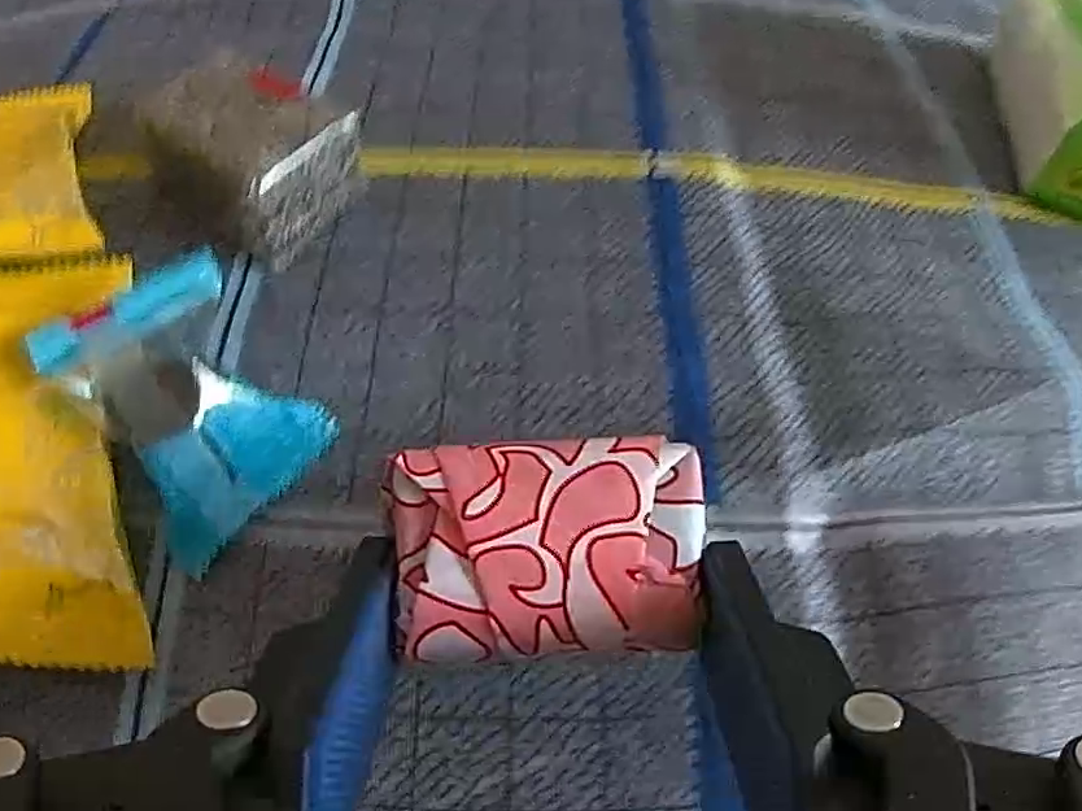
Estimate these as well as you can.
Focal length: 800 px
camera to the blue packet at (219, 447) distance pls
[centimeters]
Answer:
14 centimeters
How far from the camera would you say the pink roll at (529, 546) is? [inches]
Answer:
4 inches
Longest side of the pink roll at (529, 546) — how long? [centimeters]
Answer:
4 centimeters
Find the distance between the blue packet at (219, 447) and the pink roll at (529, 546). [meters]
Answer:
0.07 meters
